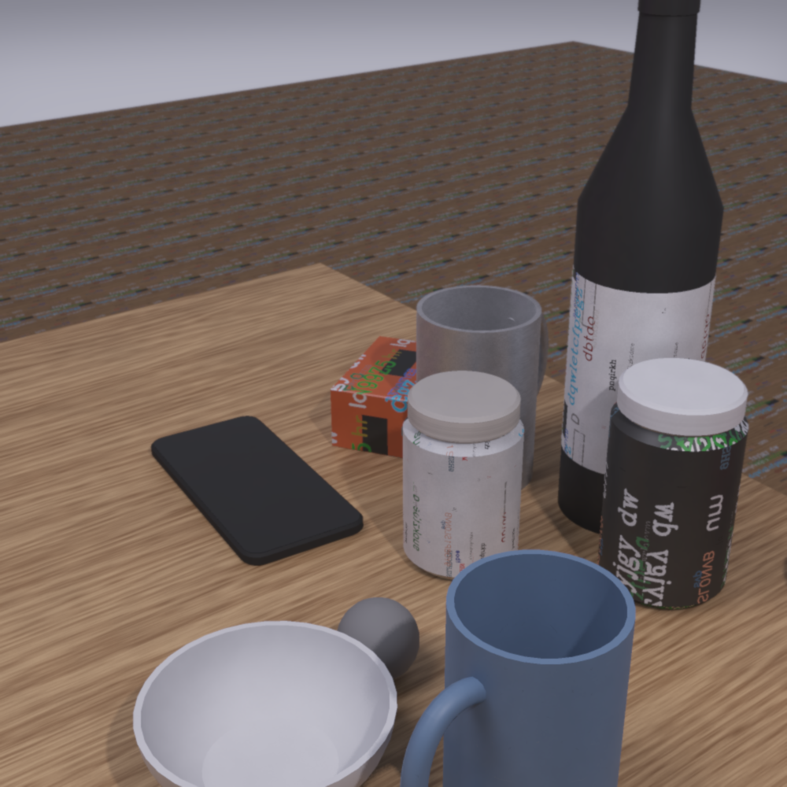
Query: What is the depth value of the bowl @ x=266, y=710?
Result: ~20.8 inches
Query: What is the depth value of the phone @ x=256, y=489?
Result: ~27.5 inches
Query: What is the depth value of the bottle @ x=638, y=249?
Result: ~23.2 inches
Query: What is the depth value of the jar @ x=461, y=471?
Result: ~23.3 inches
Query: What is the depth value of the spot at x=307, y=133?
Result: ~186.4 inches
Query: What is the depth value of the spot at x=696, y=294?
Result: ~23.8 inches
Query: Say the depth of the spot at x=354, y=217.
Result: ~147.3 inches
Query: What's the range from the camera to the spot at x=758, y=395?
Result: ~101.7 inches
